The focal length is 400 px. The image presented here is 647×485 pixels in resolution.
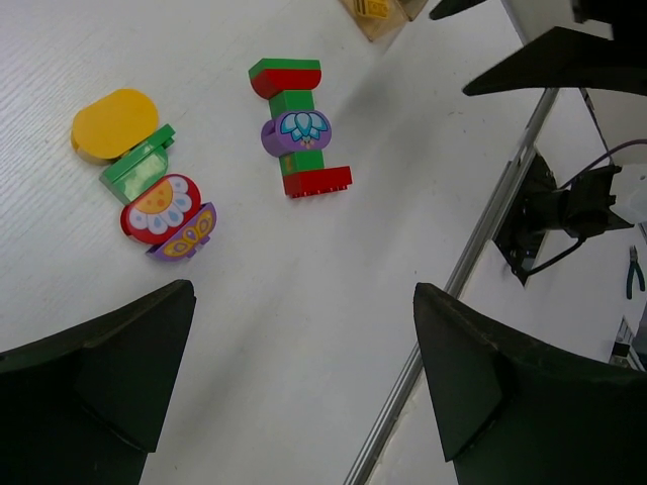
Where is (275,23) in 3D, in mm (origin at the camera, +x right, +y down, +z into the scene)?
(-41, -225, 398)

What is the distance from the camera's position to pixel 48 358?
0.077 metres

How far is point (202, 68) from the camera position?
358mm

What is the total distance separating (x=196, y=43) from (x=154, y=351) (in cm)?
32.6

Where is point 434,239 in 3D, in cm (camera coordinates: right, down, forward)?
(15.9, -0.9, 53.3)

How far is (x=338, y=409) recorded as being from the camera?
44.6 cm

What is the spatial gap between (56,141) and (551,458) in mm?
349

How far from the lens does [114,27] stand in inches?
12.51

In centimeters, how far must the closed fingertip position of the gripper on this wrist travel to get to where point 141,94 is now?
23.8

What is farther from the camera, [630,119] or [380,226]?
[630,119]

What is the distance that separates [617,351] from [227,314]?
2.949 ft

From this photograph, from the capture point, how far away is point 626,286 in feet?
2.924

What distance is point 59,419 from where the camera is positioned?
74 mm

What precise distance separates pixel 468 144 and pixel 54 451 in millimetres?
596

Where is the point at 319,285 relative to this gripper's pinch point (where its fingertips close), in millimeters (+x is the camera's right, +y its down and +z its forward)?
(10, 25, 281)

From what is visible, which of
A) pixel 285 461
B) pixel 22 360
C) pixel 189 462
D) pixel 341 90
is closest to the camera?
pixel 22 360

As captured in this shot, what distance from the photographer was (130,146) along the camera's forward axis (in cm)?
29.7

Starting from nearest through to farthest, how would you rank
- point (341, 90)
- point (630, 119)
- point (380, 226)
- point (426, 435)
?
point (341, 90), point (380, 226), point (426, 435), point (630, 119)

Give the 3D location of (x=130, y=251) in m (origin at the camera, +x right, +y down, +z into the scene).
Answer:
(-0.153, 0.004, 0.326)

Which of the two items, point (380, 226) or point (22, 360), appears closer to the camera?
point (22, 360)

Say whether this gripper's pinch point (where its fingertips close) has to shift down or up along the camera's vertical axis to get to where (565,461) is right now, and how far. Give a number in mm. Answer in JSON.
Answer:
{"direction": "down", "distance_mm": 18}

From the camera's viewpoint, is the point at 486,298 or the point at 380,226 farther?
the point at 486,298

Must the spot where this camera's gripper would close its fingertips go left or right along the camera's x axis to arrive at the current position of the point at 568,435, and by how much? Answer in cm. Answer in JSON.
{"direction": "right", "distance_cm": 4.3}

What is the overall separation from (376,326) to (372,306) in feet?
0.084

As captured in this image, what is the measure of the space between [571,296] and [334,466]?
0.576 metres

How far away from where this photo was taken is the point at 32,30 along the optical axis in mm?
288

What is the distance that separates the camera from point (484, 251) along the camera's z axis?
58.7cm
